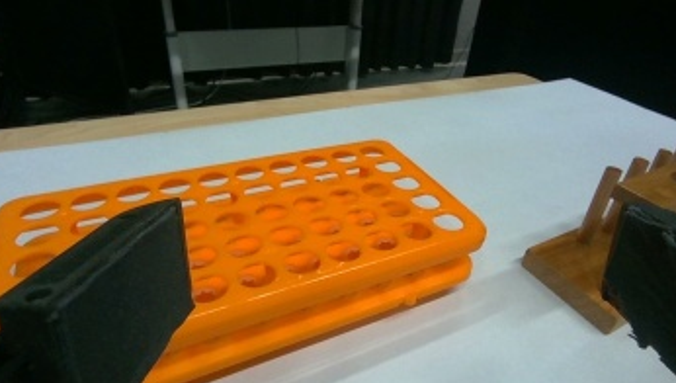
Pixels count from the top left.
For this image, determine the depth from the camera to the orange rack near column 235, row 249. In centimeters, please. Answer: 21.8 centimeters
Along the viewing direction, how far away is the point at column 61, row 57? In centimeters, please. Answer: 161.0 centimeters
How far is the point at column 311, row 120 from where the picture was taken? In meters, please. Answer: 0.464 meters
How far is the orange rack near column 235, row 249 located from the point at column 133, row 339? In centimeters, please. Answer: 15.0 centimeters
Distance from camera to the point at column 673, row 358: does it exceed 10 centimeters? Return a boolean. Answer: false
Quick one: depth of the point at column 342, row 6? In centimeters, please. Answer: 221.5 centimeters
